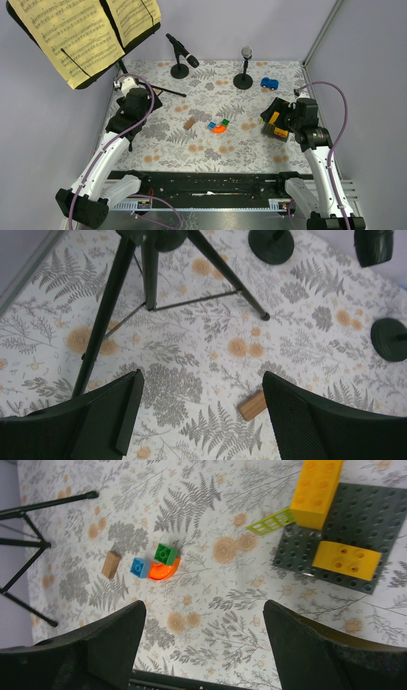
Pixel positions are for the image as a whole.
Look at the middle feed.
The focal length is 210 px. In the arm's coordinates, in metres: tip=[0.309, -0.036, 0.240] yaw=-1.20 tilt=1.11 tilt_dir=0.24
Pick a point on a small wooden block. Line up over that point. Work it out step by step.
Small wooden block: at (252, 405)
Spot straight below the gripper: (170, 385)
Error right in the image ≈ 0.150 m
Error up in the image ≈ -0.035 m
Image right, in the arm's axes = (cos(yaw), sin(yaw)) = (cos(-1.20), sin(-1.20)) = (0.362, -0.932)
Image up, in the arm's axes = (-sin(yaw), cos(yaw)) = (0.932, 0.362)
Move = error right × image right + error up × image up = 0.150 × (0.362, -0.932) + (-0.035) × (0.932, 0.362) = (0.022, -0.152) m
Target = tip + move = (0.309, -0.036) + (0.022, -0.152) = (0.331, -0.188) m
Distance to move = √(0.022² + (-0.152)²) = 0.154 m
Lined up to begin with (within 0.02 m)? 0.154 ≥ 0.02, so no
